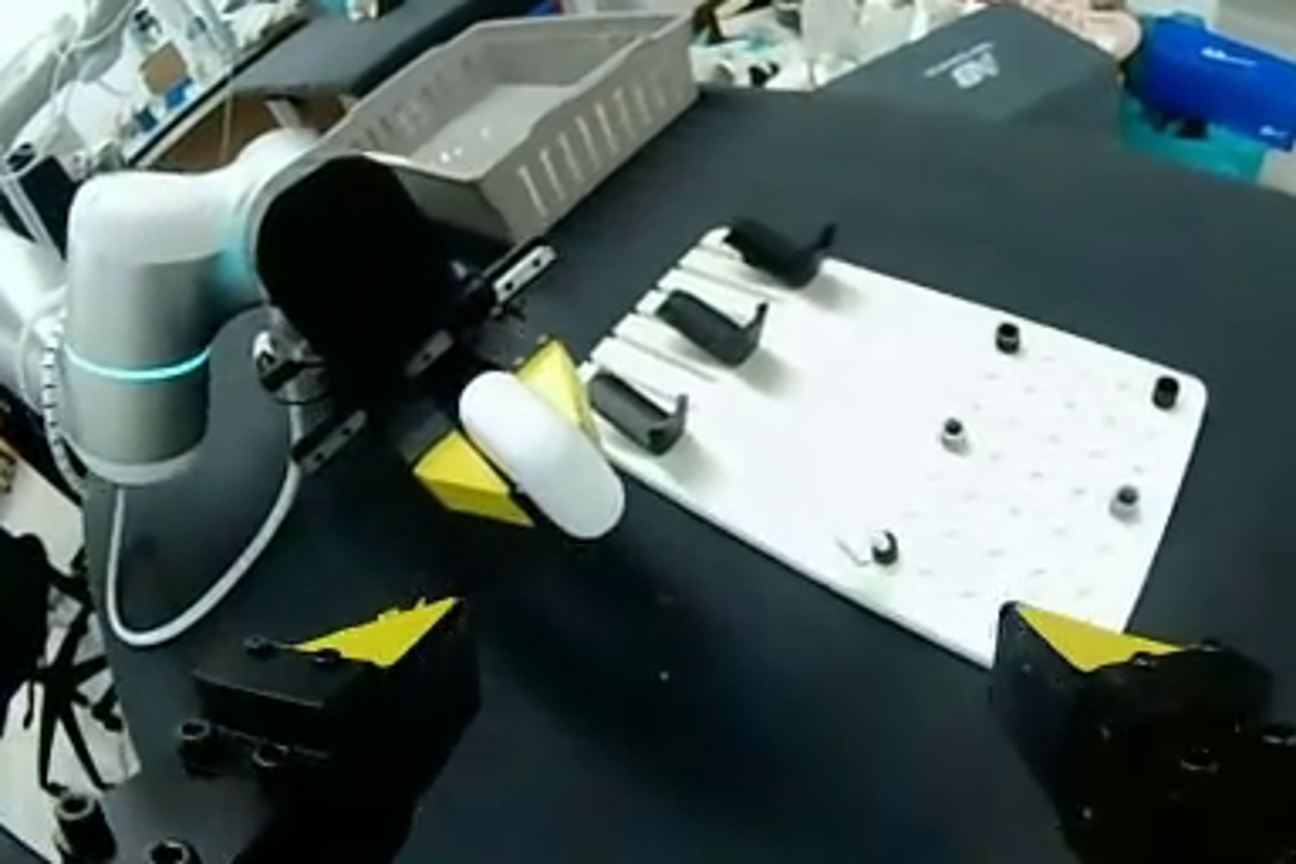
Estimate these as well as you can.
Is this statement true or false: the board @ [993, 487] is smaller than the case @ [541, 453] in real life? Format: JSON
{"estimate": "false"}

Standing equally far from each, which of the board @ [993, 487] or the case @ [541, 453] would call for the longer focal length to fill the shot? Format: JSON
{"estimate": "the case"}

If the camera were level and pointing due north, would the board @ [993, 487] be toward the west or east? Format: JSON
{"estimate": "east"}

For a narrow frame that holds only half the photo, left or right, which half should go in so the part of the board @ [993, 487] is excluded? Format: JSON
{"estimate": "left"}

